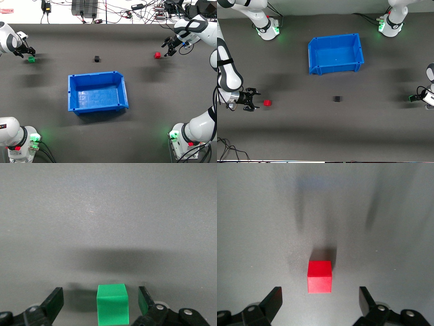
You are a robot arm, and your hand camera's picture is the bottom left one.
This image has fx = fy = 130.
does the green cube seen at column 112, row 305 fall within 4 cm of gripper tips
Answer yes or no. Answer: Yes.
